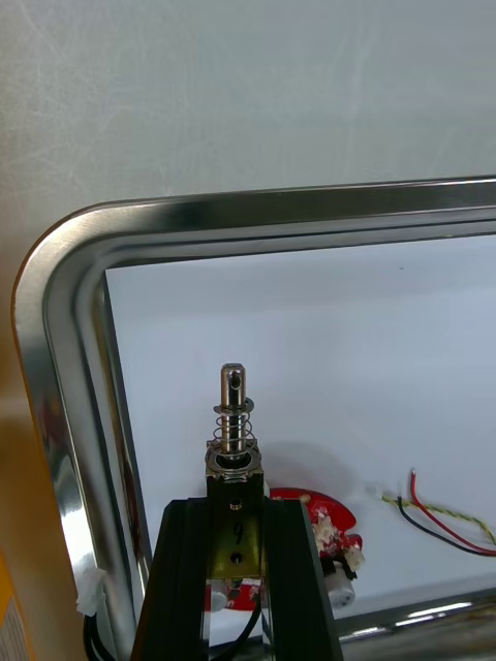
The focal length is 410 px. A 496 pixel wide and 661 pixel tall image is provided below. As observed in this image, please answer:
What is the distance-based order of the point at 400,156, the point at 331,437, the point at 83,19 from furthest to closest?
the point at 331,437 > the point at 400,156 > the point at 83,19

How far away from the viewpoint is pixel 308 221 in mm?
141

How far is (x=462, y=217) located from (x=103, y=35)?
0.149m

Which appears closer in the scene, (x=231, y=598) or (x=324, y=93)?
(x=324, y=93)

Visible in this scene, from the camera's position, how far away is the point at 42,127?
14.8cm

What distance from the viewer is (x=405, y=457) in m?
0.208

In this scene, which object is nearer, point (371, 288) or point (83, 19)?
point (83, 19)

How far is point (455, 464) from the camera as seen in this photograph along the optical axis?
0.214 meters

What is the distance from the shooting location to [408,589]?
0.234m

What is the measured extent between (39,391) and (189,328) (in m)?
0.062

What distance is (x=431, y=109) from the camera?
0.168 m

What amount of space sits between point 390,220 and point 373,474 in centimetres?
13.0

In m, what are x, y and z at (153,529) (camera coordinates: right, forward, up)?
(-0.041, 0.195, -0.101)

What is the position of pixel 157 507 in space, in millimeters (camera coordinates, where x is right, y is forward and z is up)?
(-38, 192, -89)

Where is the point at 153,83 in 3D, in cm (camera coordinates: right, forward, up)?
(-3.1, 15.0, 8.8)

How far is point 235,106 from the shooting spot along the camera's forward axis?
6.13 inches

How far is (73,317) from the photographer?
15.1cm

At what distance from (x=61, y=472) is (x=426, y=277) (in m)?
0.174

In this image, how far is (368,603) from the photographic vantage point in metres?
0.233

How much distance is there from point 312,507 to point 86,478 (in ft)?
0.337

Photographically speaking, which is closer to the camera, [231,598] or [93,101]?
[93,101]

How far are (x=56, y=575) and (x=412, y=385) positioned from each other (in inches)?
7.75

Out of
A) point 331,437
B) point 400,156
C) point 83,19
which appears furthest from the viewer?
point 331,437
